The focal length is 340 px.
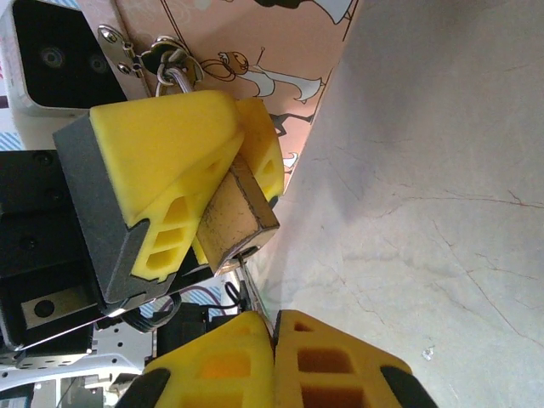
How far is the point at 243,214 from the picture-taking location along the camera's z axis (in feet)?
0.29

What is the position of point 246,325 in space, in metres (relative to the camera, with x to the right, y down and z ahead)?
(-0.005, 0.029, 0.081)

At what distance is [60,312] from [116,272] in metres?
0.04

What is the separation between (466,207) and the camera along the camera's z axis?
6.06 inches

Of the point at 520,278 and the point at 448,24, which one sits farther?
the point at 448,24

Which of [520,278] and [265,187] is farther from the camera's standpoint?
[520,278]

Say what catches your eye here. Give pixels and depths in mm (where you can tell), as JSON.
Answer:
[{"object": "pink box", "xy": [281, 33], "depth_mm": 96}, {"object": "key", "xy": [248, 285]}]

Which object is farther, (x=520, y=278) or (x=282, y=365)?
(x=520, y=278)

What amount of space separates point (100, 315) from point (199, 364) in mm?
79

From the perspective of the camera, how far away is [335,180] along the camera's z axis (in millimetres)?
273

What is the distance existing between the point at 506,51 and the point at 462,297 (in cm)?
10.9

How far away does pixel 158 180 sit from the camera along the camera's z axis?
0.08 m

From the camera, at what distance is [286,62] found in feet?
0.34

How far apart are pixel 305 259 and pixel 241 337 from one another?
262 millimetres

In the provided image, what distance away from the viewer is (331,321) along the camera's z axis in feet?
0.92

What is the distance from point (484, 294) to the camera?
0.475 feet

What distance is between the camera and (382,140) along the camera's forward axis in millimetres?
213

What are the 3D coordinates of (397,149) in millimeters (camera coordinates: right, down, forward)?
(78, -34, 199)
